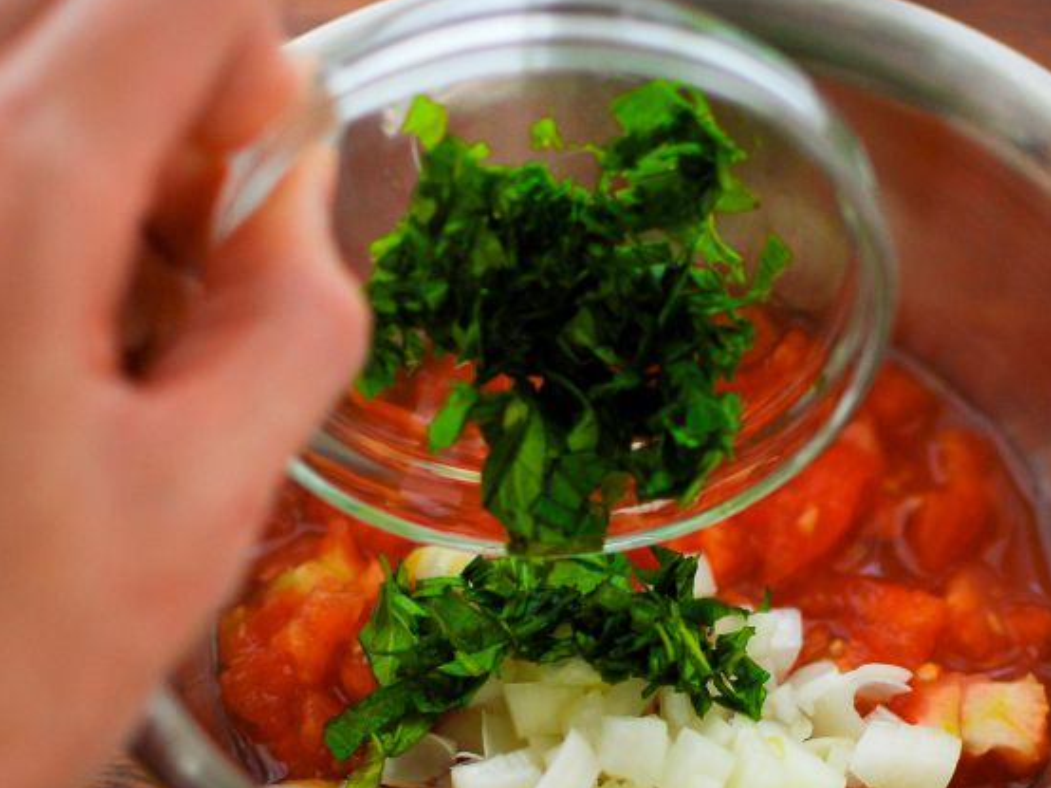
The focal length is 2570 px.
**Question:** What distance separates the chopped tomato at (812, 507) from the camera, in mm?
**Answer:** 464 millimeters

**Question:** What distance separates the clear glass bowl at (573, 90) from the camera, in mm?
**Answer:** 422 millimeters

**Question:** What distance separates pixel (539, 481) from the camera, in mm?
**Answer:** 401 millimeters

